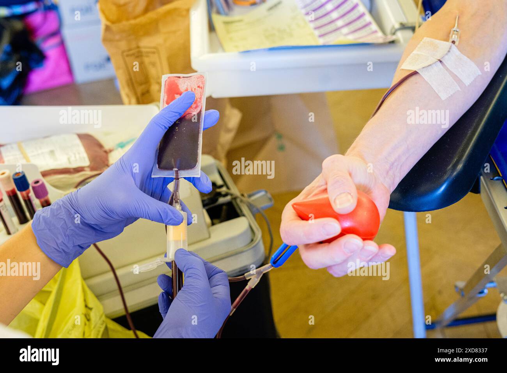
In this image, the depth of the medical tape on arm seen at column 435, row 69 is roughly 31 inches.
The range from the camera to the blood bag seen at column 183, row 128 is 29 inches.
Seen from the camera, the yellow biohazard bag seen at column 68, row 311 lies further off than the red stress ball seen at column 348, row 222 by about 6 inches.
Seen from the camera, the blue nitrile glove seen at column 116, row 195 lies at a depth of 29 inches.
